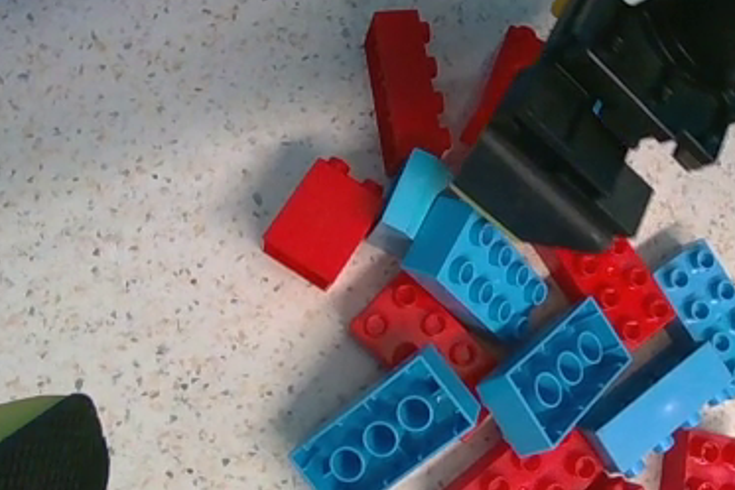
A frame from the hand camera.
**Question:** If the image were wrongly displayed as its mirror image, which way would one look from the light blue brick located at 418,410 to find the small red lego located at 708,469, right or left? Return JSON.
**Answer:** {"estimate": "left"}

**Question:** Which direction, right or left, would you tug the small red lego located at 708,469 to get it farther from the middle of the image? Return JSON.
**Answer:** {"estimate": "right"}

